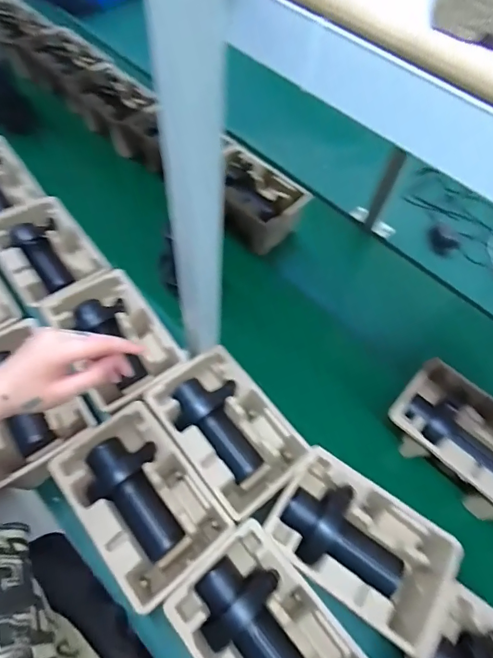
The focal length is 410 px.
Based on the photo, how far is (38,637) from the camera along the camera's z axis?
24.5 cm

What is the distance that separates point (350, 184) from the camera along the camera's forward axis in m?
1.267

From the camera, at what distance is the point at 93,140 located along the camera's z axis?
1.114 meters

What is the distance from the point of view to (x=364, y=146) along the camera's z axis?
1136mm

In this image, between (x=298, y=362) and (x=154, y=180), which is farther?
(x=154, y=180)

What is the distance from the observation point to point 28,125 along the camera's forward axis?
1.184 meters

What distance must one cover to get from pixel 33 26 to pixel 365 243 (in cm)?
114.6

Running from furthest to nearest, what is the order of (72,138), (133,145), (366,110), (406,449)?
(72,138) > (133,145) > (406,449) > (366,110)

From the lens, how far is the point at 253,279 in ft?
2.779

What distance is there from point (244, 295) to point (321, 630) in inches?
21.89

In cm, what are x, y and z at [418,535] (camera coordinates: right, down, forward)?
(22.9, 27.5, 54.6)

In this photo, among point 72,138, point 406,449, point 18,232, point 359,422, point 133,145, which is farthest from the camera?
point 72,138

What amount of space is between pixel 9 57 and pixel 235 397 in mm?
1167

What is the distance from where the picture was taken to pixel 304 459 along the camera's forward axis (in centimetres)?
57.5

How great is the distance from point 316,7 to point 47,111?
1.182 metres

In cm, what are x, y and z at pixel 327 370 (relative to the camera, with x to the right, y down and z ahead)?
(17.8, 9.0, 89.3)

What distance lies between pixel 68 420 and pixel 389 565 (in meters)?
0.487

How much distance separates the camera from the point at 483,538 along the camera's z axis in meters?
0.708

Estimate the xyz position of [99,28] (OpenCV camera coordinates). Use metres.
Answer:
(-0.539, -1.103, 1.461)

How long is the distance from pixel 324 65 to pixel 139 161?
89.7cm

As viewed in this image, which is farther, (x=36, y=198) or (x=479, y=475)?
(x=36, y=198)

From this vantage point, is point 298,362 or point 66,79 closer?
point 298,362

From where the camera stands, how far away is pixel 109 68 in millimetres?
1057
